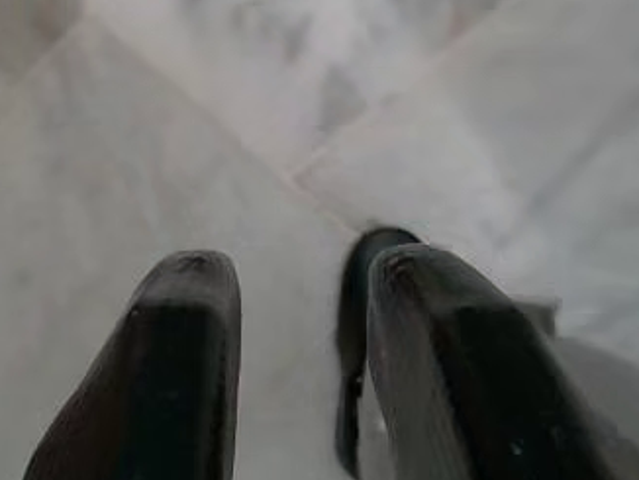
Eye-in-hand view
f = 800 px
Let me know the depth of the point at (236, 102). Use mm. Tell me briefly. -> Maybe 643 mm.
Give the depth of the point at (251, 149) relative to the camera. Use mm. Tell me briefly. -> I'd estimate 643 mm.
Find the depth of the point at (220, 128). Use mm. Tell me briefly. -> Somewhere near 643 mm.
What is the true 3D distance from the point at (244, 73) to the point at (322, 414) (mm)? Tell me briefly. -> roughly 283 mm
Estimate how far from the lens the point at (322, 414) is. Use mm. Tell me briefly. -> 644 mm from the camera.
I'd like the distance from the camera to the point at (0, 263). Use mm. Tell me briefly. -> Close to 650 mm.
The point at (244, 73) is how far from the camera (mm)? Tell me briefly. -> Estimated at 643 mm.
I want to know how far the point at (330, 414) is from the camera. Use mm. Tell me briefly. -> It's roughly 645 mm from the lens.
